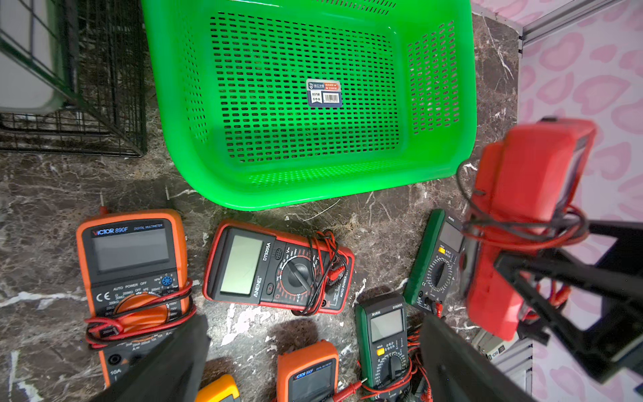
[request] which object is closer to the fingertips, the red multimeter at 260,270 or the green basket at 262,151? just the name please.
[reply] the red multimeter
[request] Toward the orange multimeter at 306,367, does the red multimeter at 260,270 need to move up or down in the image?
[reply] down
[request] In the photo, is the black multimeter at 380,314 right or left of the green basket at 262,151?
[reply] right
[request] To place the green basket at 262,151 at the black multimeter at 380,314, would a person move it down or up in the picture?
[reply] down
